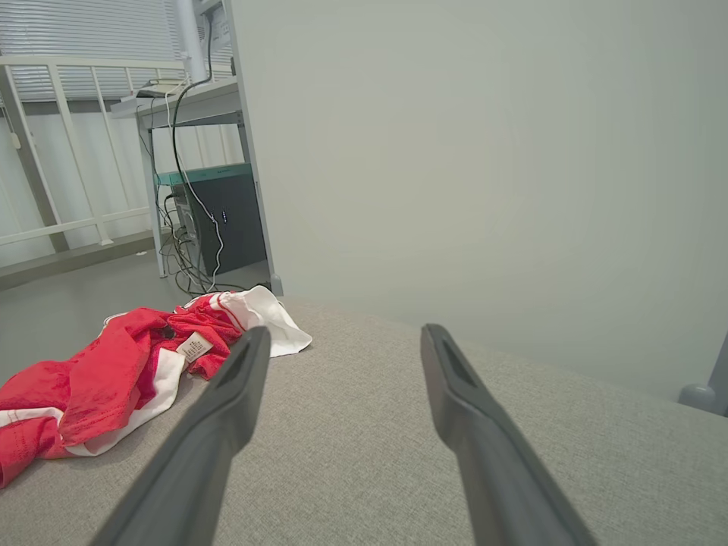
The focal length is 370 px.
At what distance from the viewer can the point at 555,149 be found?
1.853 feet

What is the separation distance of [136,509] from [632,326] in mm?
678

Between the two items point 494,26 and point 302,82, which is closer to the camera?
point 494,26

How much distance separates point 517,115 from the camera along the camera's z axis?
58.1cm

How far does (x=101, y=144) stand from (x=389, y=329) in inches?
103.11

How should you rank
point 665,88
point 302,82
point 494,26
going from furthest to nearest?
point 302,82
point 494,26
point 665,88

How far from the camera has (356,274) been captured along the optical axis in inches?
35.34

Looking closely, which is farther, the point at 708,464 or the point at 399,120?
the point at 399,120

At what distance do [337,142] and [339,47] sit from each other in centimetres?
17.7

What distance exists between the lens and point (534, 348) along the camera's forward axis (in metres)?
0.681

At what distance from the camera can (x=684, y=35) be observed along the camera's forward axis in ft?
1.448

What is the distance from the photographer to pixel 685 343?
54.3 centimetres

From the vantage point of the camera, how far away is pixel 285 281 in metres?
1.086

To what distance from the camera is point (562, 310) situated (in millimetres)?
632

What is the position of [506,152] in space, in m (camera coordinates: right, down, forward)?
(0.221, -0.189, 0.607)

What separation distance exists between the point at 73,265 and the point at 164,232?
83.6 centimetres

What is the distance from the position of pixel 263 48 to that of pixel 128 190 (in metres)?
2.114

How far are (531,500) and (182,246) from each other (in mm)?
2113

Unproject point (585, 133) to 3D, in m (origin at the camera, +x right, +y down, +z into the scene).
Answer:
(0.304, -0.191, 0.536)

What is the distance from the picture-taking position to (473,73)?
59.8 cm

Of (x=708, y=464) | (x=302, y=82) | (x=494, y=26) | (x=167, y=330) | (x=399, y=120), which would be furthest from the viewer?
(x=302, y=82)

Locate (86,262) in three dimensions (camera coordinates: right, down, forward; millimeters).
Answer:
(-1743, -67, 2239)

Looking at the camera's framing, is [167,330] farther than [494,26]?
No
